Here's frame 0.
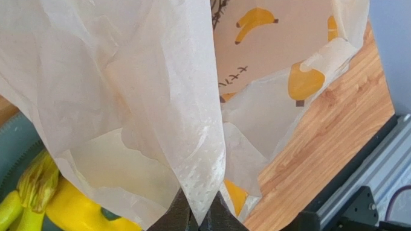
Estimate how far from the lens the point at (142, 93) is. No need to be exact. ~102 mm
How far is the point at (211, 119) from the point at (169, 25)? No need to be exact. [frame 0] ~25 mm
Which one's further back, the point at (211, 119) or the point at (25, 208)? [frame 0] The point at (25, 208)
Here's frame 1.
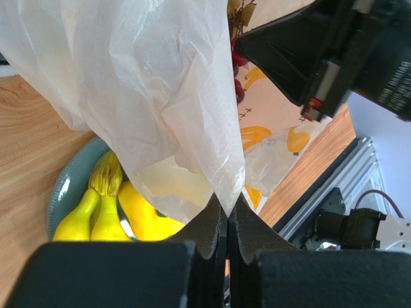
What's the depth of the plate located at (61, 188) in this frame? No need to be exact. ~302 mm
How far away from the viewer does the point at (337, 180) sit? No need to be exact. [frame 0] ~585 mm
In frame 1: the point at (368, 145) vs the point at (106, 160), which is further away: The point at (368, 145)
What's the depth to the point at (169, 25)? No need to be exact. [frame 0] ~96 mm
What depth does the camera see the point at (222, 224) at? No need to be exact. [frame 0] ~99 mm
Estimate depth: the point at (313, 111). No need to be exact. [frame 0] ~549 mm
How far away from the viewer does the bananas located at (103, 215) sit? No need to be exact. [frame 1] ~277 mm
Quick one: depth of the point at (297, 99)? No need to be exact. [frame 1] ~203 mm
